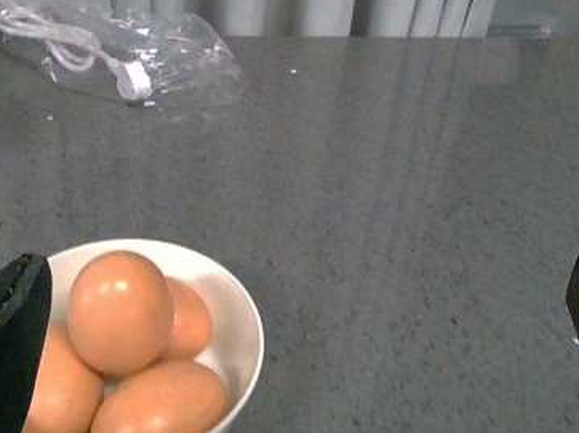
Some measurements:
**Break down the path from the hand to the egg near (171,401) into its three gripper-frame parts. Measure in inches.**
left by 1.4, down by 5.7, forward by 3.3

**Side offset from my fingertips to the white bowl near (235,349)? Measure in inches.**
left by 0.5

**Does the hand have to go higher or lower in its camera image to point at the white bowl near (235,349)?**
down

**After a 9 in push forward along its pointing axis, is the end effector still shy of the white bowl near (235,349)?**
no

